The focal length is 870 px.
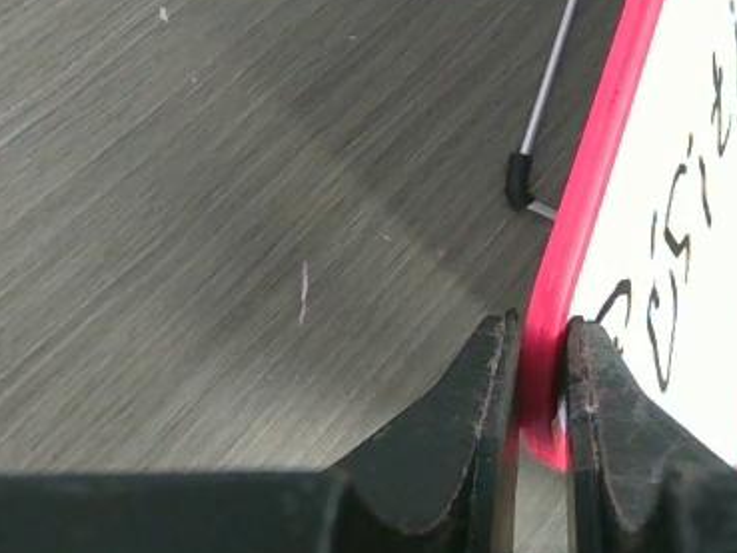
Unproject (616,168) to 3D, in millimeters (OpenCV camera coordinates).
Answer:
(43, -19, 143)

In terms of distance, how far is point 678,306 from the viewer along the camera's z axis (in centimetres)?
20.4

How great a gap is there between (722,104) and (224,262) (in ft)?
0.69

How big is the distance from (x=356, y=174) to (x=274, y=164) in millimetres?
34

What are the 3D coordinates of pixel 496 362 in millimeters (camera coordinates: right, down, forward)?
(18, 12, 118)

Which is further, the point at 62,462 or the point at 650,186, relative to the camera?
the point at 62,462

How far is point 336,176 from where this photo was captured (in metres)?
0.37

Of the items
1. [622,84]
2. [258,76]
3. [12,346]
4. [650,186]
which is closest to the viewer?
[622,84]

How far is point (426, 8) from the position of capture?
15.42 inches

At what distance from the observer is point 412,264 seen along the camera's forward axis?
377 millimetres

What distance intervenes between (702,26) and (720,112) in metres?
0.04

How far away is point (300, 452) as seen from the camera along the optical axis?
1.170 ft

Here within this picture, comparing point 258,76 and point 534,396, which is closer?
point 534,396

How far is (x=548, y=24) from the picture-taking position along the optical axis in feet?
1.34

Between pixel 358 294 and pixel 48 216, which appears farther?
pixel 358 294

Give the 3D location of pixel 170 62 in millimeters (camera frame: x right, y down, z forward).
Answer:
(-76, -85, 360)

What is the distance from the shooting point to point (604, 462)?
0.08m

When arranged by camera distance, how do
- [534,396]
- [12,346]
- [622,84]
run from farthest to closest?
[12,346], [622,84], [534,396]

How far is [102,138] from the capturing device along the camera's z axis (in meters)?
0.35

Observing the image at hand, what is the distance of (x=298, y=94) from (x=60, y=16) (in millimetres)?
91

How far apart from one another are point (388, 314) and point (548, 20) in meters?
0.17

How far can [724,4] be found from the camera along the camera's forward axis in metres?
0.19

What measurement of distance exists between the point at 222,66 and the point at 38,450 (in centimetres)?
15.8
